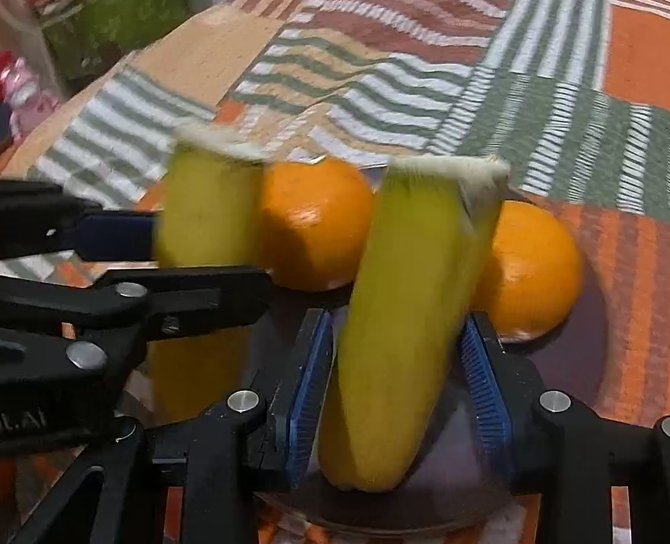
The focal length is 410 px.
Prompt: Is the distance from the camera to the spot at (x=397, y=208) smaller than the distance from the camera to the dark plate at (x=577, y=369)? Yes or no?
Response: yes

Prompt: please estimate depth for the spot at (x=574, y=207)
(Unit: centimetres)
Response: ~21.9 centimetres

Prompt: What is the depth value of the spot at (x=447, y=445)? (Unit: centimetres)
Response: ~14.6 centimetres

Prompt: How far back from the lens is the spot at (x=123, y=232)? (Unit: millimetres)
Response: ~133 millimetres

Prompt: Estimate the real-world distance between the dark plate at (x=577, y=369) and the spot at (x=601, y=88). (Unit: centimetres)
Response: ~24.7 centimetres

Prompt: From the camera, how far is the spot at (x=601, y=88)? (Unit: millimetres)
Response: ~259 millimetres

